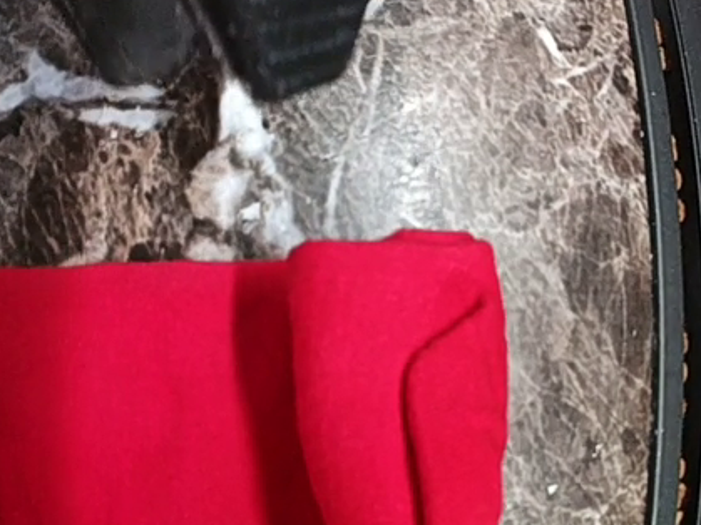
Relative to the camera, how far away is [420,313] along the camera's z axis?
0.078 m

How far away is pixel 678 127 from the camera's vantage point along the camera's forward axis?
13.2 cm

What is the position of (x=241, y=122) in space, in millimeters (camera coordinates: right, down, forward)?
(-21, -26, 105)

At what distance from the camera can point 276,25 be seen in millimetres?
58

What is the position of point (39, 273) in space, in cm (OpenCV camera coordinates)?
(-5.3, 0.2, 8.9)

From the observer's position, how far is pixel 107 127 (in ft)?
0.324

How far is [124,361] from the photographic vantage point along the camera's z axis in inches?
3.54

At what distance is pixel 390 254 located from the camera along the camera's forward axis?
7.9cm

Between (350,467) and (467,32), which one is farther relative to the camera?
(467,32)

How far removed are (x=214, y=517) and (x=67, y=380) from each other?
33 millimetres

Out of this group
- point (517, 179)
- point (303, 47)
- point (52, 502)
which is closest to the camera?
point (303, 47)

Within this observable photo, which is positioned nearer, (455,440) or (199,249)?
(455,440)

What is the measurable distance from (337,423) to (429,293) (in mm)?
22

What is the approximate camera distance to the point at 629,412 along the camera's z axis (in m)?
0.116

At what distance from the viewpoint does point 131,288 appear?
9.2cm

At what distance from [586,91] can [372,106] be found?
0.177 ft

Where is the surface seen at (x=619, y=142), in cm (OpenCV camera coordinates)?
(6.4, -2.9, 12.5)

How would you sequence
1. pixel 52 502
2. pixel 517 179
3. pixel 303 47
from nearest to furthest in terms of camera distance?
pixel 303 47 → pixel 52 502 → pixel 517 179

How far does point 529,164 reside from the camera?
0.118 meters

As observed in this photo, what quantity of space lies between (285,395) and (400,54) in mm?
72

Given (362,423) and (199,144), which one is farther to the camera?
(199,144)

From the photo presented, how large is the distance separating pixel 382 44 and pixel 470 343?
0.221 ft

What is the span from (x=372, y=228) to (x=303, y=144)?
0.020 meters
